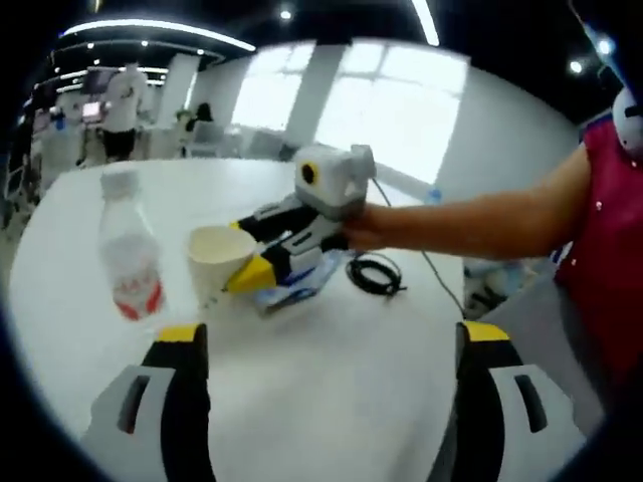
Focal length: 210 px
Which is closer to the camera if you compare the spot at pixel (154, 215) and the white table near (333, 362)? The white table near (333, 362)
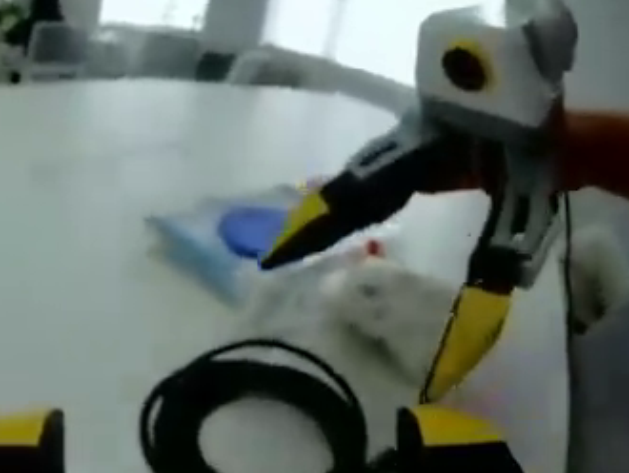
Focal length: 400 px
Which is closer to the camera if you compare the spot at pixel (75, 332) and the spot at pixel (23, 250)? The spot at pixel (75, 332)
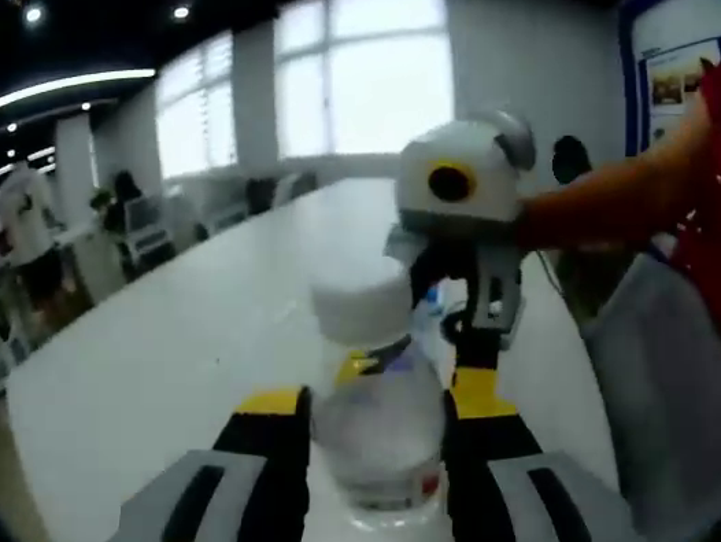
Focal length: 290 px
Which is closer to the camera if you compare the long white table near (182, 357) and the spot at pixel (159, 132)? The long white table near (182, 357)
